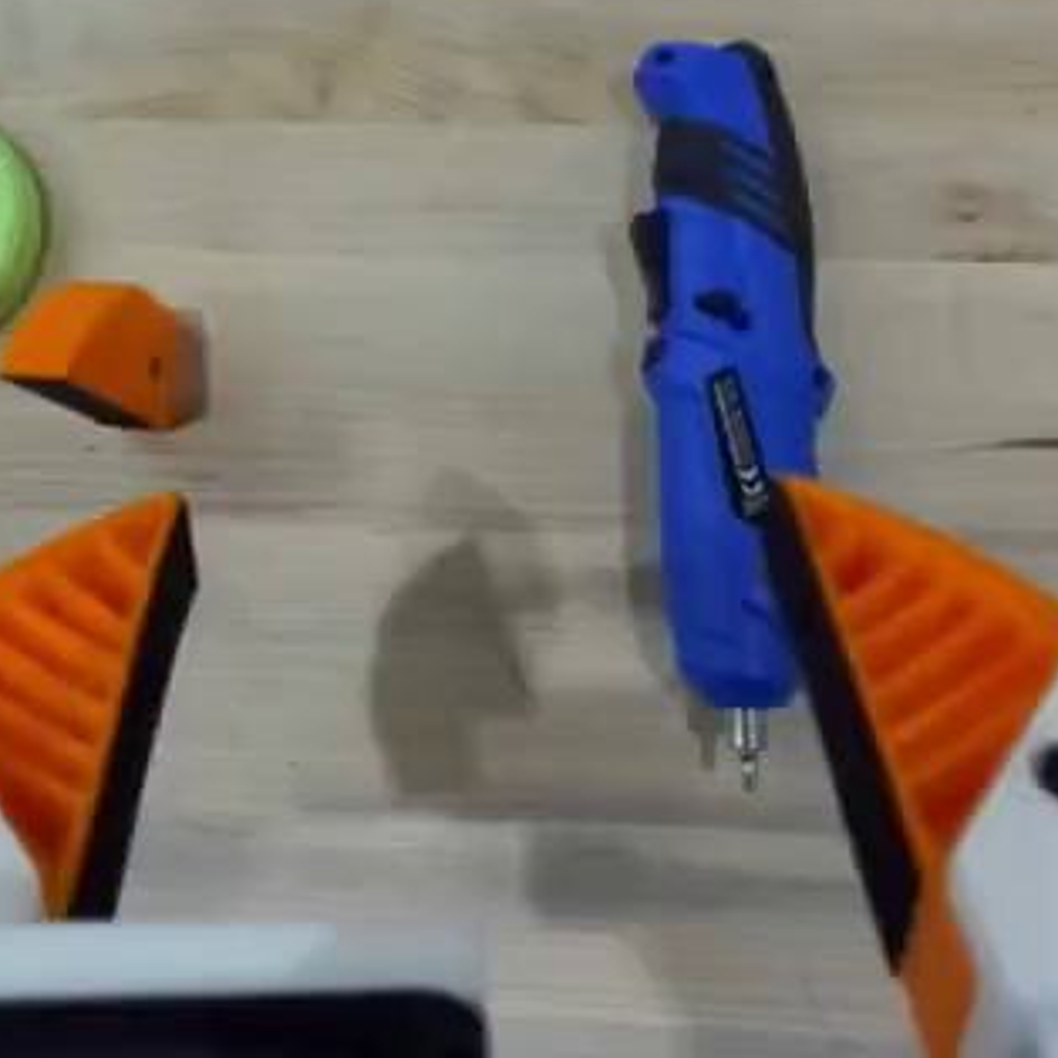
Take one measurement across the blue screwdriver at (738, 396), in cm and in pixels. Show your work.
Real span ≈ 20.1 cm
Edges: (704, 44), (769, 708)
Apparent span = √((769 − 704)² + (708 − 44)²) = 667 px
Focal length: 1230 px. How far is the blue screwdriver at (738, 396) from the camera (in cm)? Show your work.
Depth = focal length × real span ÷ apparent span = 1230 × 20.1 ÷ 667 = 37.1 cm
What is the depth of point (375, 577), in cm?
39.7
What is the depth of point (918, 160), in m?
0.404
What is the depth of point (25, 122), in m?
0.429
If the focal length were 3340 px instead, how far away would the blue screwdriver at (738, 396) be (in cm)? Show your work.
Depth = focal length × real span ÷ apparent span = 3340 × 20.1 ÷ 667 = 100.7 cm
